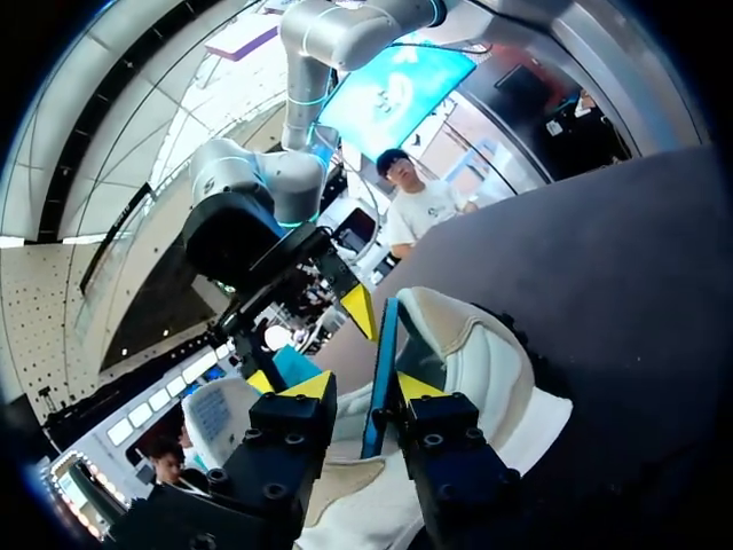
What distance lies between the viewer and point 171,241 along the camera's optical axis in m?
4.851

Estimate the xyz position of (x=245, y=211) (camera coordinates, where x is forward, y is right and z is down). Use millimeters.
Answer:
(163, -90, -52)

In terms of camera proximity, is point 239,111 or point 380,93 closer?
point 380,93

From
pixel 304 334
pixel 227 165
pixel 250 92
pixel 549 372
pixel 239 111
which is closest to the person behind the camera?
pixel 549 372

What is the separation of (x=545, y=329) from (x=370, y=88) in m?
1.722

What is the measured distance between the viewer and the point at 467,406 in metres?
0.073

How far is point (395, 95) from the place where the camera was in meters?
1.236

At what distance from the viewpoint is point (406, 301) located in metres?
0.115

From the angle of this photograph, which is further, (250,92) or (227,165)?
(250,92)

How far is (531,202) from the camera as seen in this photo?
320 millimetres

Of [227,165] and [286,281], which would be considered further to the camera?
[227,165]

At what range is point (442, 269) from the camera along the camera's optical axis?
486 millimetres

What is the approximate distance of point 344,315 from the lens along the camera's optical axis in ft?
9.054

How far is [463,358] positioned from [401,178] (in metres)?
1.321

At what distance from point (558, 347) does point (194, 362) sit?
826.3 centimetres

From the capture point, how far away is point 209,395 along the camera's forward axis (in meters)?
0.100

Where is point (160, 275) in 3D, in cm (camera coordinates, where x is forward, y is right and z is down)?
(509.7, -579.6, -14.1)

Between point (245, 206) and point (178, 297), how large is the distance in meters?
7.685

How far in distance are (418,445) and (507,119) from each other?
1.902 m

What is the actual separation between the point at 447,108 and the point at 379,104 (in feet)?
5.622

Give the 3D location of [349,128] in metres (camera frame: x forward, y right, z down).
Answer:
(1.444, -0.102, -1.050)

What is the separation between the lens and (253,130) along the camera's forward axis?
473.7 centimetres

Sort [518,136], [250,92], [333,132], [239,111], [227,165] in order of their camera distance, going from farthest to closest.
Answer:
1. [239,111]
2. [250,92]
3. [518,136]
4. [333,132]
5. [227,165]
